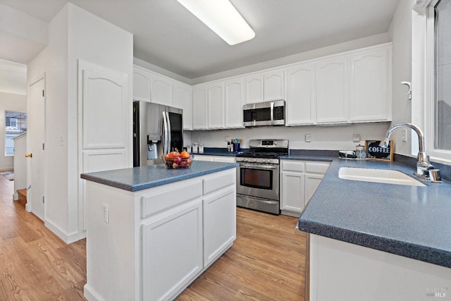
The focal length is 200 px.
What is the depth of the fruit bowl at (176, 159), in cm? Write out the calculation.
Endpoints: (164, 161), (192, 158)
Real size ~ 24.6 cm
Apparent size = sqrt((192 - 164)**2 + (161 - 158)**2) = 28 px
Distance from the camera = focal length * real size / apparent size = 200 * 24.6 / 28 = 175.7 cm
